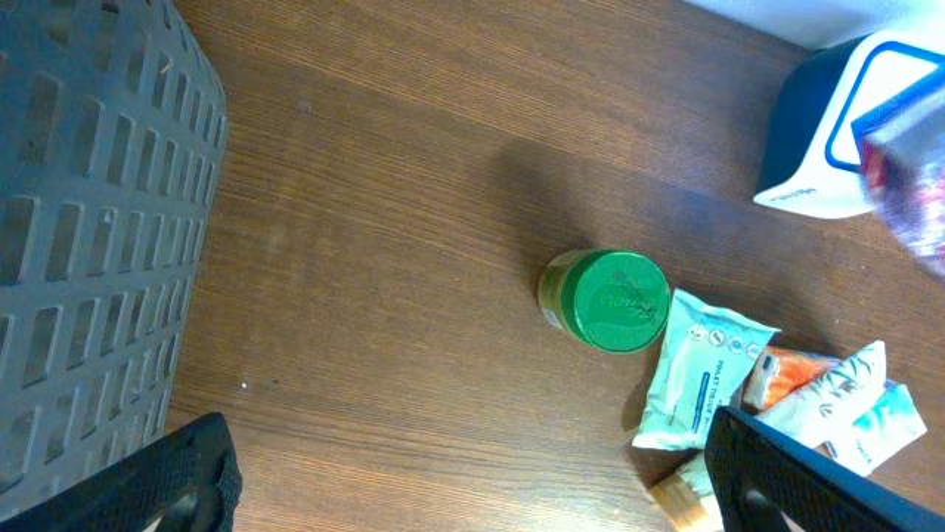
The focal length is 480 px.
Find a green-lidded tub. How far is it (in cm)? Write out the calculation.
Location: (601, 285)
Opposite edges: (603, 250), (603, 349)
Apparent size = 349 - 250 = 99 px
Physical size ≈ 6.3 cm
Depth = focal length × physical size / apparent size = 480 × 6.3 / 99 = 30.5 cm
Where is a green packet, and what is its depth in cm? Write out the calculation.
Location: (713, 342)
Opposite edges: (670, 450), (727, 309)
Apparent size = √((727 - 670)² + (450 - 309)²) = 152 px
Physical size ≈ 12.3 cm
Depth = focal length × physical size / apparent size = 480 × 12.3 / 152 = 38.8 cm
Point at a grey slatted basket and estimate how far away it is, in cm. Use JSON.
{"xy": [112, 101], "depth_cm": 17.8}
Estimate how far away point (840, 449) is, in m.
0.40
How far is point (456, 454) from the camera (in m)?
0.38
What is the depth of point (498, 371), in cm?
38.0
